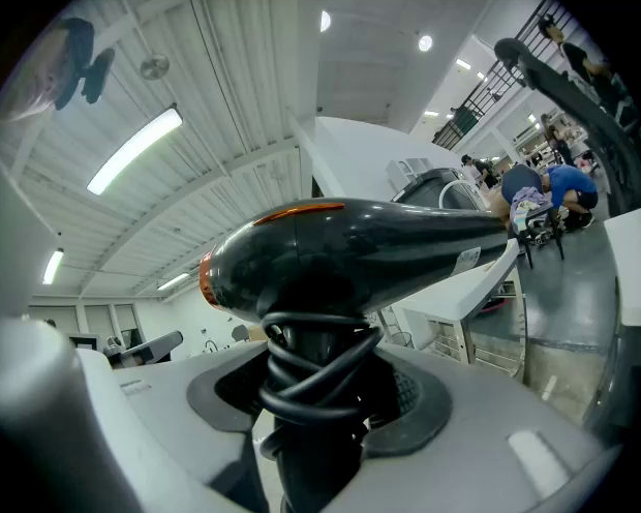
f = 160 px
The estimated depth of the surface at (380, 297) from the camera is 86 mm.
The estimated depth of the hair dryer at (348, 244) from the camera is 76 mm.
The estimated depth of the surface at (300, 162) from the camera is 2159 mm.
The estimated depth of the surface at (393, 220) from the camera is 78 mm.
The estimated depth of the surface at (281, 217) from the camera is 83 mm.
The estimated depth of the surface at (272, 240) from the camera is 79 mm.
